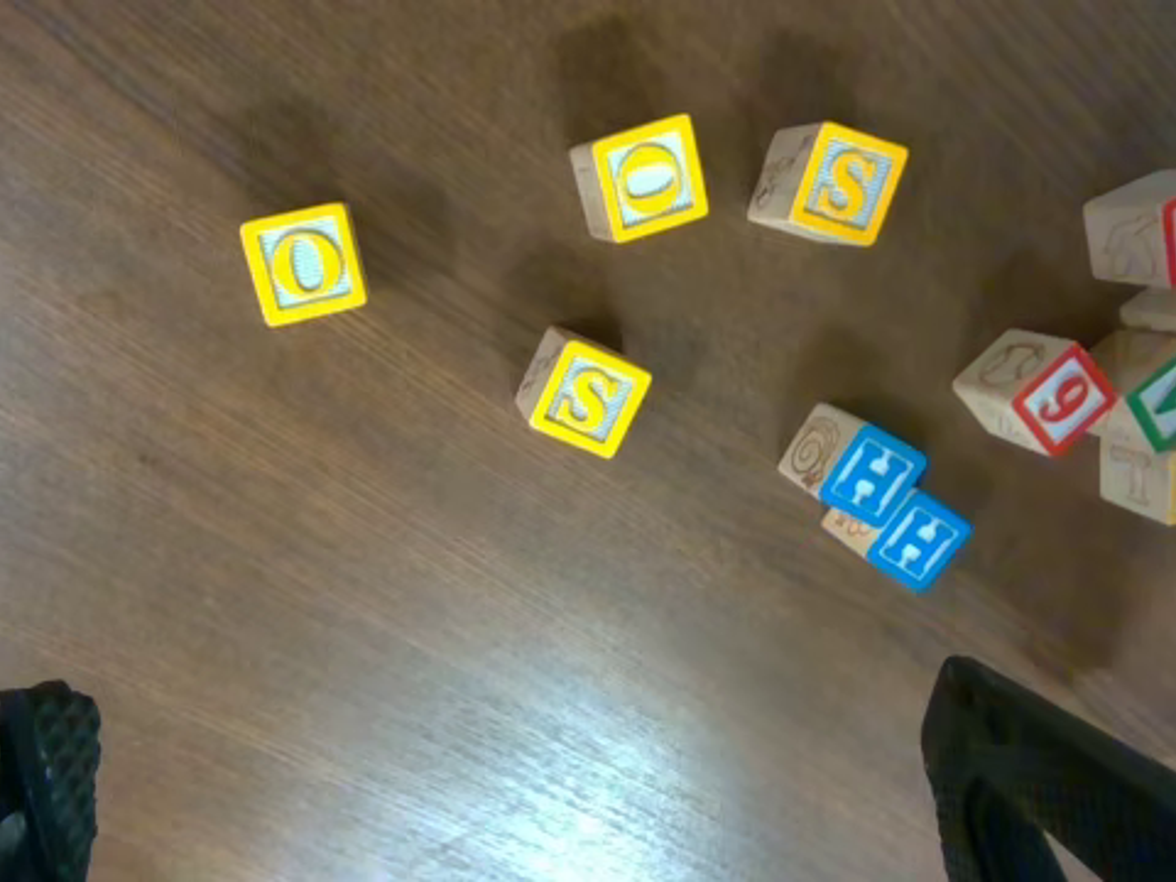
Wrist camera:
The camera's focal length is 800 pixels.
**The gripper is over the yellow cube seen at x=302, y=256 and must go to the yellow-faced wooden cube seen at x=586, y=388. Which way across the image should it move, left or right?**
right

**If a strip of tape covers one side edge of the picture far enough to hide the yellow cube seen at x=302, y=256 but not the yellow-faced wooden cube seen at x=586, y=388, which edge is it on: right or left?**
left

